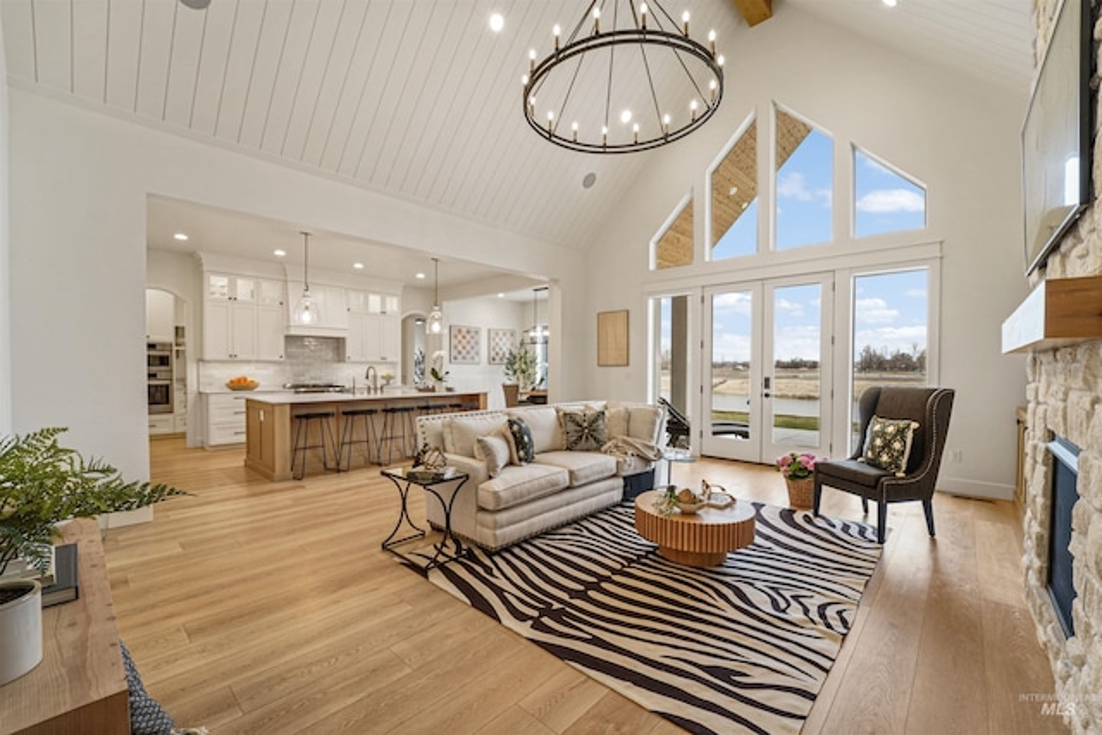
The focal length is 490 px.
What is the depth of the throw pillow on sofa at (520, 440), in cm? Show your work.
Edge pixels: (515, 417), (528, 463)
Physical size ≈ 38.0 cm
Apparent size = sqrt((528 - 515)^2 + (463 - 417)^2) = 48 px
Distance from the camera = focal length * physical size / apparent size = 490 * 38.0 / 48 = 387.9 cm
